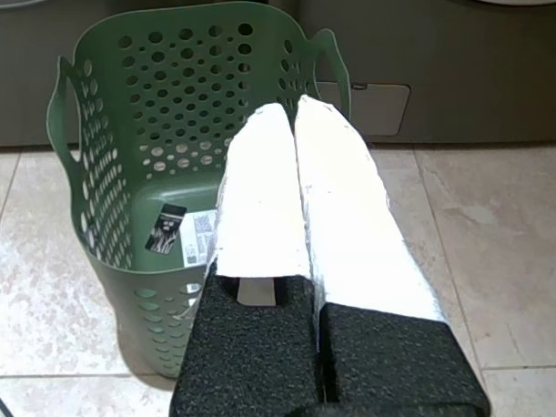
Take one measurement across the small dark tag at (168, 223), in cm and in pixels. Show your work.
Actual size ≈ 8.0 cm
Endpoints: (156, 252), (176, 206)
Size in the image = √((176 − 156)² + (252 − 206)²) = 50 px
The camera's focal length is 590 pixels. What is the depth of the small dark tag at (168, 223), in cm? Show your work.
Depth = focal length × actual size ÷ size in the image = 590 × 8.0 ÷ 50 = 94.4 cm
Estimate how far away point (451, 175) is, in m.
0.975
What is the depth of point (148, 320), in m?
0.564
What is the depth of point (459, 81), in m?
0.893
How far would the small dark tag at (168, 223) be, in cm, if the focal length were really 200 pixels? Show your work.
Depth = focal length × actual size ÷ size in the image = 200 × 8.0 ÷ 50 = 32.0 cm
